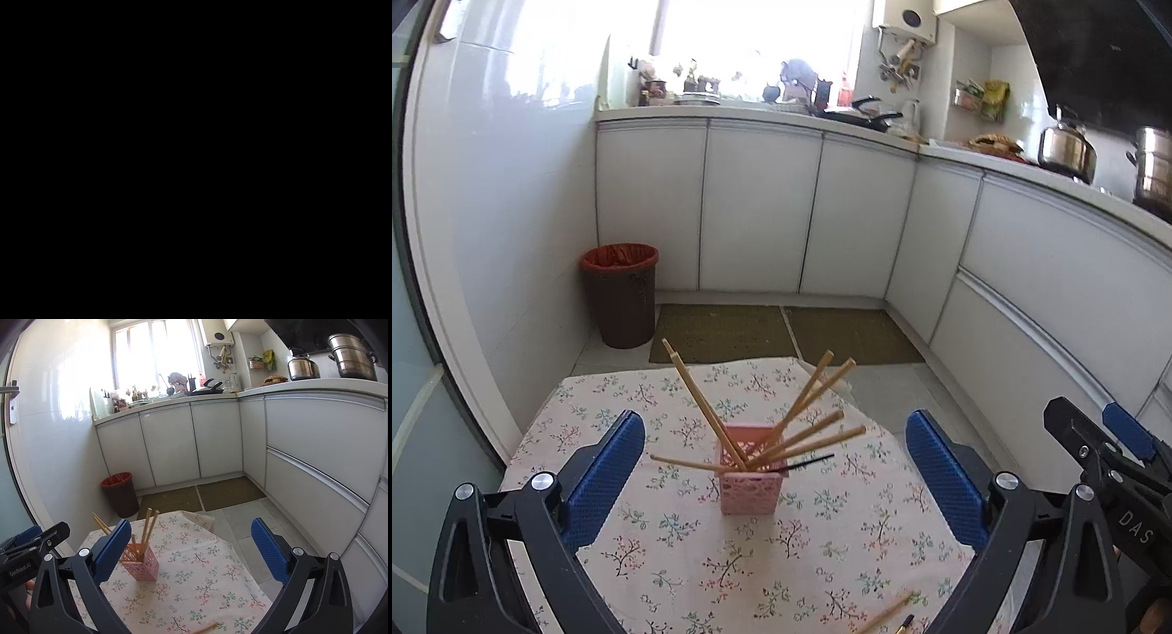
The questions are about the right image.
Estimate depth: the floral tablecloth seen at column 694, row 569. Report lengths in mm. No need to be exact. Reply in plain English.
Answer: Maybe 274 mm.
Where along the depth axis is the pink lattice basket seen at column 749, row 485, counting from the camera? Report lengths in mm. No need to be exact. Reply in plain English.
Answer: The camera is 317 mm from the pink lattice basket seen at column 749, row 485.
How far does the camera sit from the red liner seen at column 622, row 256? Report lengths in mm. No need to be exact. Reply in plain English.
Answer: That's 1034 mm.
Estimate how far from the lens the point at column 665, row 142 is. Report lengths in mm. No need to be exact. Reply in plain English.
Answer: The point at column 665, row 142 sits about 931 mm away.
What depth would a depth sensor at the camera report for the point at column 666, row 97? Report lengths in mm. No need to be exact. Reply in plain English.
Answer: Close to 1244 mm.
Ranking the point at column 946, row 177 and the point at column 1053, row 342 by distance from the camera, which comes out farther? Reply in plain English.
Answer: The point at column 946, row 177 is the farther one.
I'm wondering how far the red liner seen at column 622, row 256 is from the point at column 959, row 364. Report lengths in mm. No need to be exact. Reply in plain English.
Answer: 1197 mm
